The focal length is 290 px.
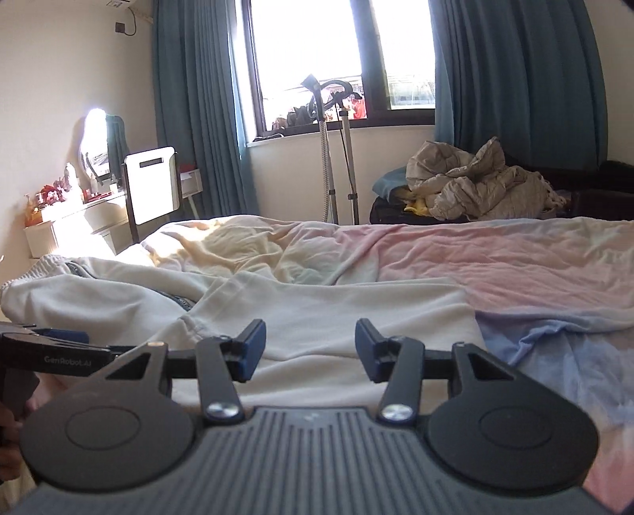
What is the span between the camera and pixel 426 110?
1.51 meters

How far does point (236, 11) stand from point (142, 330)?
2180 mm

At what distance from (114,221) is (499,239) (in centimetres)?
147.9

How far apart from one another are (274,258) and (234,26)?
190.2 cm

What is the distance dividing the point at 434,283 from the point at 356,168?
4.869ft

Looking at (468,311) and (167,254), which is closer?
(468,311)

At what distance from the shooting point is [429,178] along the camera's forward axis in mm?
1227

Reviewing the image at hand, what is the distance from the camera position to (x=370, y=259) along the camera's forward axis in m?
0.46

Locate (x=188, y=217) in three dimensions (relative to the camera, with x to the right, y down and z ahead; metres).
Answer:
(-0.812, -0.249, 1.845)

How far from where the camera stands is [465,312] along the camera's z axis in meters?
0.25

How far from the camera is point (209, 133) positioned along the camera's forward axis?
5.758 feet

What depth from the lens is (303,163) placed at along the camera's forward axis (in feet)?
5.74

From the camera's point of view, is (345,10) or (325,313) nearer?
(325,313)

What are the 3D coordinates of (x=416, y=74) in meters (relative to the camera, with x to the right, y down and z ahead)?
(0.654, -1.117, 1.497)

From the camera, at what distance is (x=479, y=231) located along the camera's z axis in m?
0.52

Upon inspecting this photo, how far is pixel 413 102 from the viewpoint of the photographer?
1.58 meters

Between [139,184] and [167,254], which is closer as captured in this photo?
[167,254]

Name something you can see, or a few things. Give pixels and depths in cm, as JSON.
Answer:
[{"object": "bed", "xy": [495, 258], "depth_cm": 43.0}]
